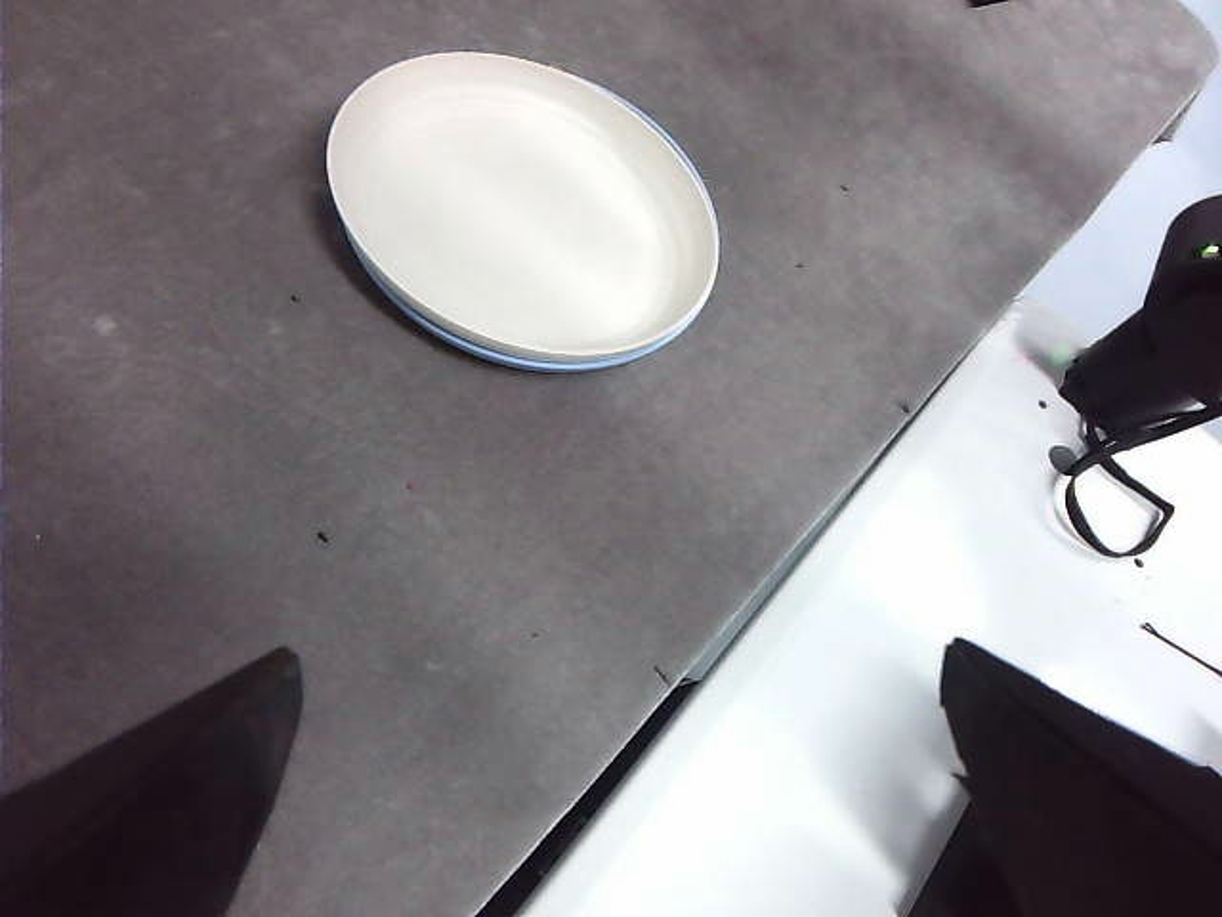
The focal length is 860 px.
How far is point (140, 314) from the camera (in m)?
0.386
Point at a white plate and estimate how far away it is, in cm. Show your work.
Pixel: (506, 191)
Opposite edges: (331, 133), (711, 285)
Size in the image = √((711 − 331)² + (285 − 133)²) = 409 px
True size ≈ 20.2 cm
Distance = focal length × true size ÷ size in the image = 860 × 20.2 ÷ 409 = 42.5 cm
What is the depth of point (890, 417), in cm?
48.8
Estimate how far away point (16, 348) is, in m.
0.364
